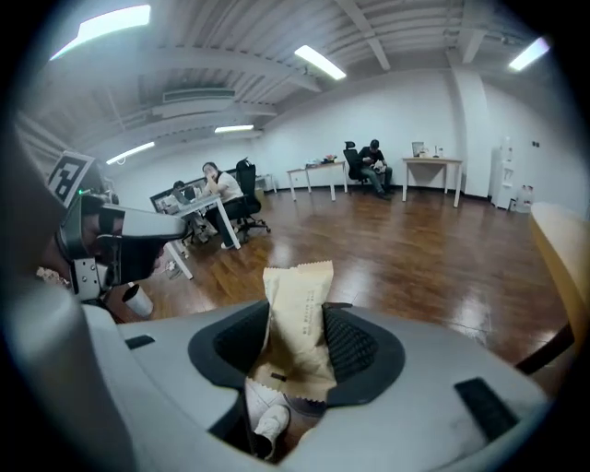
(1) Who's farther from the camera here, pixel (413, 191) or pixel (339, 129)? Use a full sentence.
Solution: Of the pair pixel (413, 191) and pixel (339, 129), the one farther out is pixel (339, 129).
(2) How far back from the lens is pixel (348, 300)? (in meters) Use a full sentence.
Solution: Relative to the camera, pixel (348, 300) sits at a depth of 0.80 metres.
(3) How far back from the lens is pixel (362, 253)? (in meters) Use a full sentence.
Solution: The camera sees pixel (362, 253) at a depth of 1.15 metres.
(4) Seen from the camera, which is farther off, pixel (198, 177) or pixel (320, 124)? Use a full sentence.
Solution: Between pixel (198, 177) and pixel (320, 124), the more distant from the lens is pixel (198, 177).
